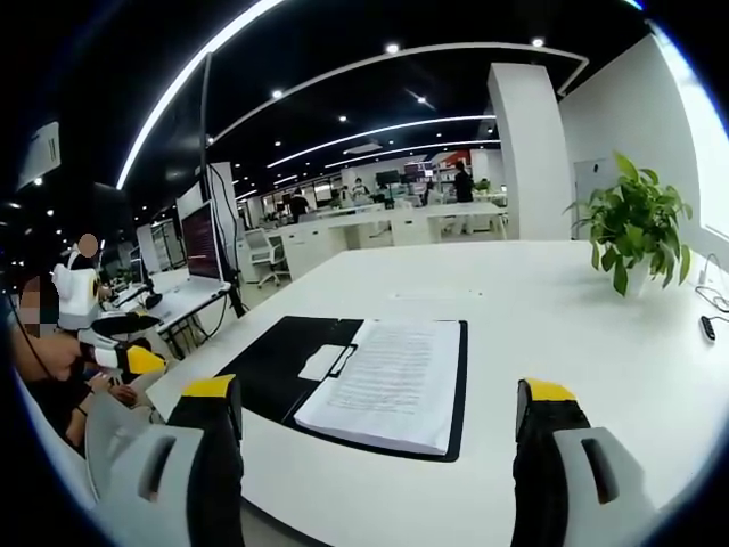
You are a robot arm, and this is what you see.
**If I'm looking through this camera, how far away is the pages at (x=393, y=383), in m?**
0.340 m.

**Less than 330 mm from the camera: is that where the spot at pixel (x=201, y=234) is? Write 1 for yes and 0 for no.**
0

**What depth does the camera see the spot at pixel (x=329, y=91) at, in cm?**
289.2 cm.

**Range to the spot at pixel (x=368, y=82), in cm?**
279.4 cm.

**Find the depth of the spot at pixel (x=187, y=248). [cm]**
69.4 cm.

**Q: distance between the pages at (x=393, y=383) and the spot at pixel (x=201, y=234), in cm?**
67.9 cm.

